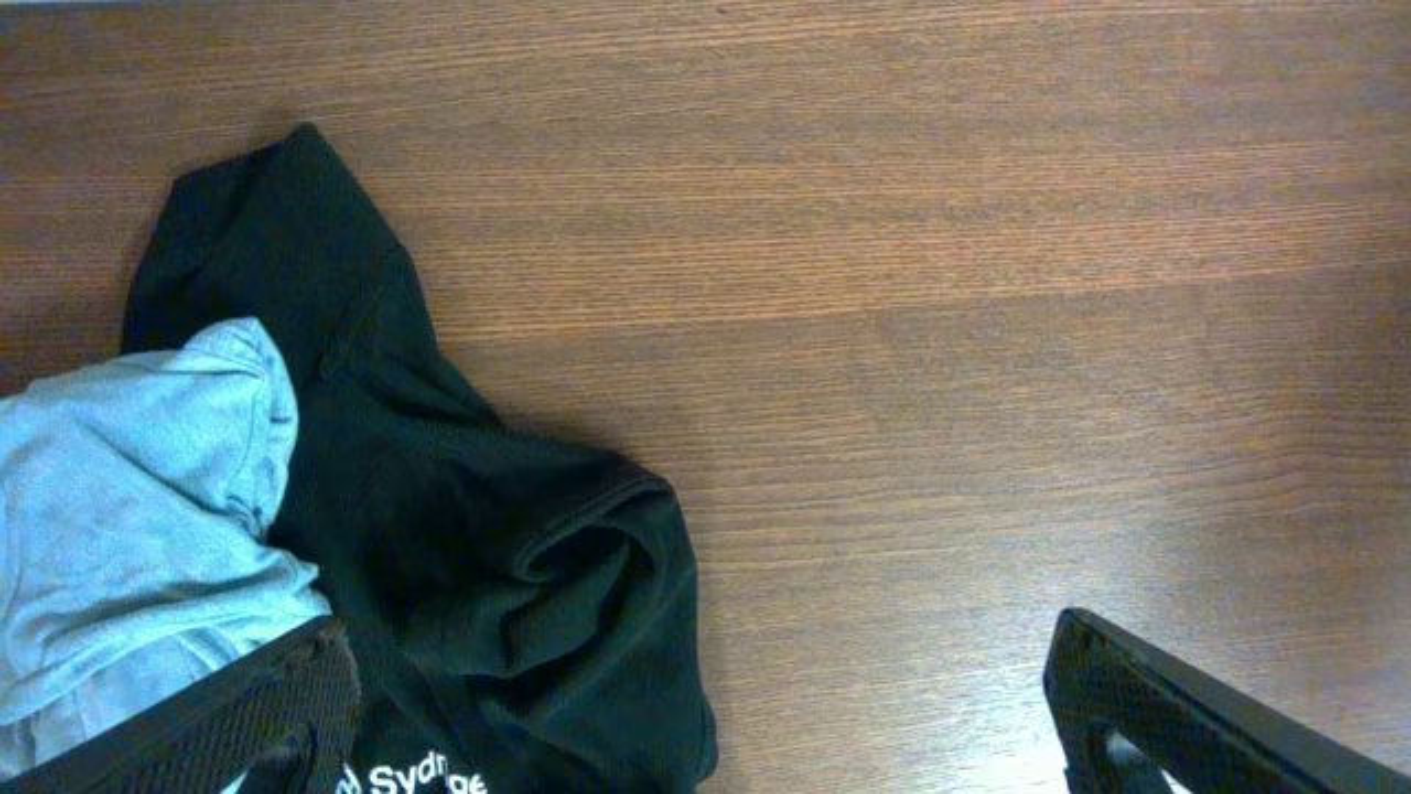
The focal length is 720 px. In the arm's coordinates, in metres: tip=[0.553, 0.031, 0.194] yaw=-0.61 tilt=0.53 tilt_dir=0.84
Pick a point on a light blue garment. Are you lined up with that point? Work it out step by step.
Light blue garment: pixel (148, 592)
Spot straight below the gripper: (669, 521)
Error right in the picture ≈ -0.174 m
Error up in the picture ≈ -0.024 m
Picture right, in the arm's axes = (cos(yaw), sin(yaw)) = (cos(-0.61), sin(-0.61)) = (0.820, -0.573)
Picture up, in the arm's axes = (-sin(yaw), cos(yaw)) = (0.573, 0.820)
Move = error right × picture right + error up × picture up = -0.174 × (0.820, -0.573) + (-0.024) × (0.573, 0.820) = (-0.156, 0.080) m
New position = tip + move = (0.553, 0.031) + (-0.156, 0.080) = (0.397, 0.111) m
Distance to move = √((-0.156)² + 0.080²) = 0.175 m
Lined up (within 0.02 m)? 0.175 ≥ 0.02, so no
